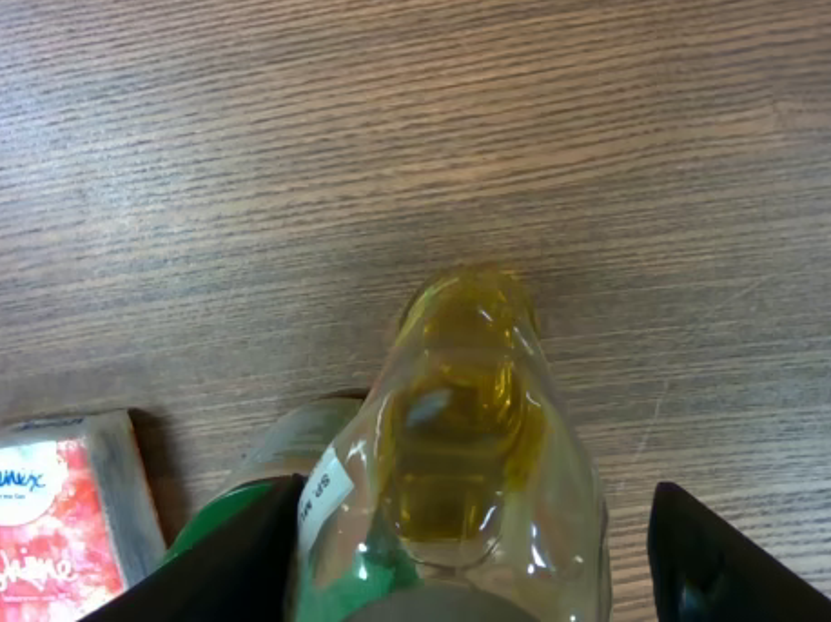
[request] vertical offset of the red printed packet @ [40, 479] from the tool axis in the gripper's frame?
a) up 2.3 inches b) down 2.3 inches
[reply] b) down 2.3 inches
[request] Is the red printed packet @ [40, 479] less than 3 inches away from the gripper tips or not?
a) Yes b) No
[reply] b) No
